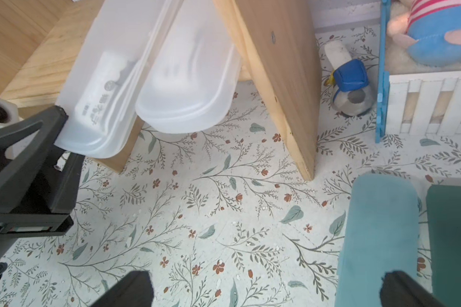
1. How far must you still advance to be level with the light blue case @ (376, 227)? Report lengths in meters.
0.166 m
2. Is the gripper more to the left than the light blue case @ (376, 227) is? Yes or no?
yes
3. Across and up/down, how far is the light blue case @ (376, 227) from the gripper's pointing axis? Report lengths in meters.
right: 0.131 m and down: 0.130 m
